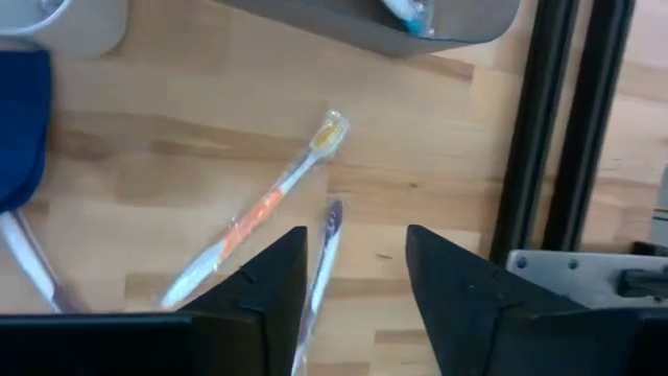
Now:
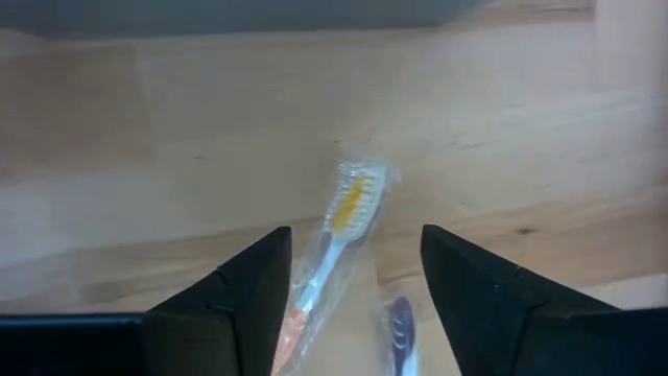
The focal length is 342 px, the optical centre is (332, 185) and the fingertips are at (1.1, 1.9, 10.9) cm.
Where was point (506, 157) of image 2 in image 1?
[412, 141]
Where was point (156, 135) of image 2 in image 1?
[229, 62]
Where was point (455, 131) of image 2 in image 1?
[388, 118]
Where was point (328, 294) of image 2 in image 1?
[298, 186]
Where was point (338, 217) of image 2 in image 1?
[317, 142]
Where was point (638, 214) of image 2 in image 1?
[475, 194]
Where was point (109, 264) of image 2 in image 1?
[174, 132]
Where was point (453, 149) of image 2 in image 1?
[386, 127]
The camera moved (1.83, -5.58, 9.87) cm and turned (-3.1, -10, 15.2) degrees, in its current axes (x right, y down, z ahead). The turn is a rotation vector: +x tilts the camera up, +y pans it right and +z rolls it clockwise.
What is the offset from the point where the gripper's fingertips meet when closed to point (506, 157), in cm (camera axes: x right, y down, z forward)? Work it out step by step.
In image 1: (412, 141)
Lens distortion: small
Corrected for the turn = (412, 141) rotated by (3.1, 10, -15.2) degrees = (461, 90)
Parallax in y = 90 − 157 = -67 px
Pixels from centre = 90 − 185 = -95 px
Depth = (focal length × move down − pixels from centre × move ahead) / parallax = (342 × (-5.58) − (-95) × 9.87) / (-67) = (-1908.36 − (-937.65)) / (-67) = -970.71 / (-67) = 14.5 cm
Right of the camera = (x − centre x) × depth / focal length = (506 − 332) × 14.5 / 342 = 7.4 cm
Down from the camera = (y − centre y) × depth / focal length = (157 − 185) × 14.5 / 342 = -1.2 cm
Offset = (right, down, depth) − fingertips = (7.4, -1.2, 14.5) − (1.1, 1.9, 10.9) = (6.3, -3.1, 3.6) cm
Between the fingers? no
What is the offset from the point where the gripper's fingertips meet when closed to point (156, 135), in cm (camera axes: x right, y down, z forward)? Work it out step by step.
In image 1: (229, 62)
Lens distortion: small
Corrected for the turn = (229, 62) rotated by (3.1, 10, -15.2) degrees = (260, 70)
Parallax in x = 260 − 156 = 104 px
Pixels from centre = 260 − 332 = -72 px
Depth = (focal length × move right − pixels from centre × move ahead) / parallax = (342 × 1.83 − (-72) × 9.87) / 104 = (625.86 − (-710.64)) / 104 = 1336.5 / 104 = 12.9 cm
Right of the camera = (x − centre x) × depth / focal length = (156 − 332) × 12.9 / 342 = -6.6 cm
Down from the camera = (y − centre y) × depth / focal length = (135 − 185) × 12.9 / 342 = -1.9 cm
Offset = (right, down, depth) − fingertips = (-6.6, -1.9, 12.9) − (1.1, 1.9, 10.9) = (-7.7, -3.8, 2.0) cm
Between the fingers? no
